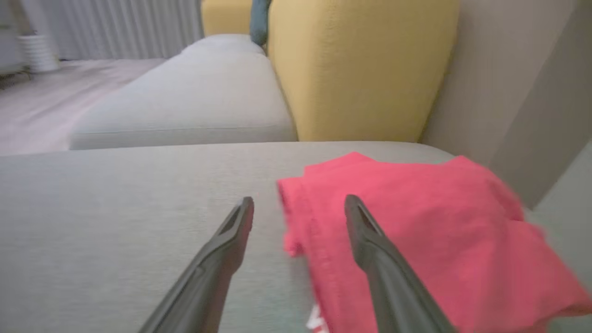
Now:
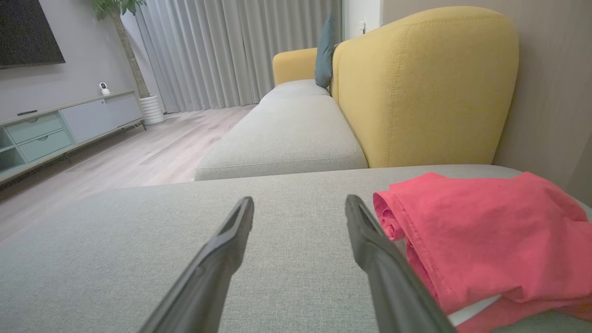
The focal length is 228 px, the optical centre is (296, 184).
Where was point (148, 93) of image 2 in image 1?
[33, 31]
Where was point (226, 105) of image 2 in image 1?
[145, 56]
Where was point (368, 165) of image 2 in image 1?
[296, 137]
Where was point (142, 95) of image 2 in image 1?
[24, 32]
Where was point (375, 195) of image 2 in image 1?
[278, 184]
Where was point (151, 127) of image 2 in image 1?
[40, 77]
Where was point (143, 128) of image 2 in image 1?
[28, 77]
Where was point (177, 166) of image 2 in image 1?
[70, 129]
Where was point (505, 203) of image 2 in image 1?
[443, 202]
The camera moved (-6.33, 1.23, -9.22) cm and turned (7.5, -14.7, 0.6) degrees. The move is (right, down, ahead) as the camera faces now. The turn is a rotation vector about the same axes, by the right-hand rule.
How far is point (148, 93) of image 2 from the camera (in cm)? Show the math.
In image 1: (33, 31)
Lens distortion: too large to triangulate
Depth by eye ≈ 314.1 cm
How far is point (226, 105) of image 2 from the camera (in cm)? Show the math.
In image 1: (145, 56)
Lens distortion: small
Without the rotation = (145, 56) rotated by (-7.5, 14.7, -0.6) degrees = (223, 106)
Disparity in x = 223 - 226 = -3 px, too small to triangulate
Depth by eye ≈ 381.3 cm
